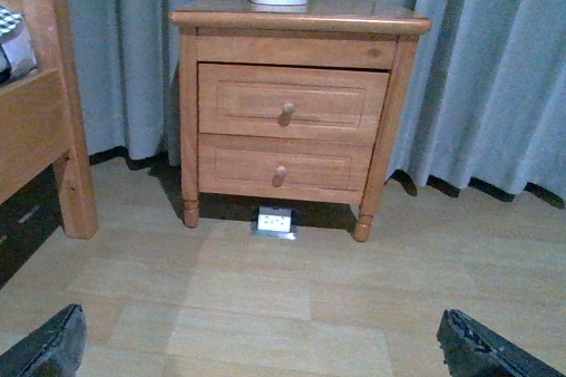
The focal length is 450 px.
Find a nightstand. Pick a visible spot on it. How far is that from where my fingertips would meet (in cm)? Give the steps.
Where the fingertips would meet: at (259, 324), depth ≈ 10.2 cm
Nightstand: at (293, 90), depth ≈ 86.9 cm
Ahead = object depth − fingertip depth = 86.9 − 10.2 = 76.7 cm
Right of the fingertips ≈ 13.5 cm
Down from the fingertips ≈ -29.4 cm
Straight-line distance = √(ahead² + right² + down²) = √(76.7² + 13.5² + (-29.4)²) = 83.2 cm
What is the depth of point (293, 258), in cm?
99.8
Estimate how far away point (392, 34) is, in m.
0.795
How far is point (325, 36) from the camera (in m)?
0.813
